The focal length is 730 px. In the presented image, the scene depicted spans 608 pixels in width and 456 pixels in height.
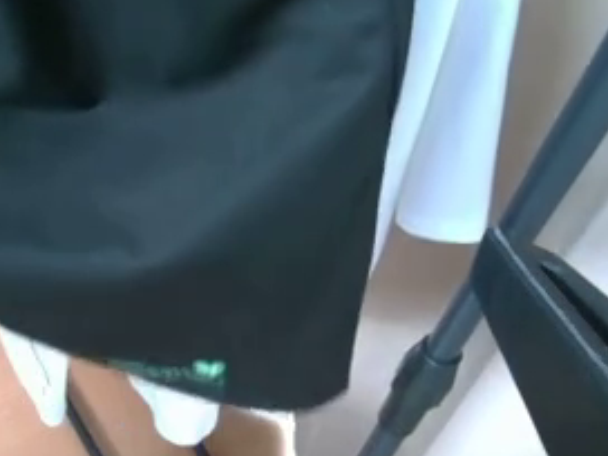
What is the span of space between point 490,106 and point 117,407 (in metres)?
0.92

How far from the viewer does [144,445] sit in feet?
4.04

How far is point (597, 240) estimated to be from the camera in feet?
1.98

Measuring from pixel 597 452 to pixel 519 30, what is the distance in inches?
22.03

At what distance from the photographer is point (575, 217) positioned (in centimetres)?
61.1

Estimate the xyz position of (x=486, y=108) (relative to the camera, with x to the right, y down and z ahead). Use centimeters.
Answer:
(13.6, -9.2, 60.9)

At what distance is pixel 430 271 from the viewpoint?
868mm

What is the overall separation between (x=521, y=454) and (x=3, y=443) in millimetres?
838

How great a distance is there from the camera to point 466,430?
2.863ft

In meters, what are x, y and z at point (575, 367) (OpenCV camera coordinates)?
(0.038, 0.020, 0.112)

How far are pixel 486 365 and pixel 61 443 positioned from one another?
777 mm

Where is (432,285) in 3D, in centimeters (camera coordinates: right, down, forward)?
(14.3, 6.8, 88.6)

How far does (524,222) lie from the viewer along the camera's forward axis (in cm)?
36.1

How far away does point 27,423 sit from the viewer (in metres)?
1.20

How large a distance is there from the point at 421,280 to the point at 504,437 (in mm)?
198

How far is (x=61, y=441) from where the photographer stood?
1.20 metres

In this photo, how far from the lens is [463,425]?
0.87m
